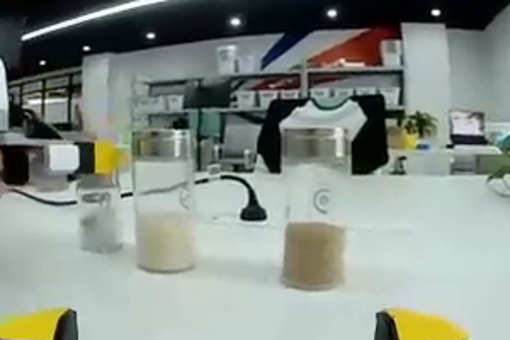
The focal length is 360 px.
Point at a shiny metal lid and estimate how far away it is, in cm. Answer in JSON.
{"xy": [152, 145], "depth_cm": 28.9}
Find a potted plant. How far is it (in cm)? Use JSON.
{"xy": [420, 124], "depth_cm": 278.4}
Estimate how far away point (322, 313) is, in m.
0.215
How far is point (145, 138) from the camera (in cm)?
29.2
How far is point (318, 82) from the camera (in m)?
4.977
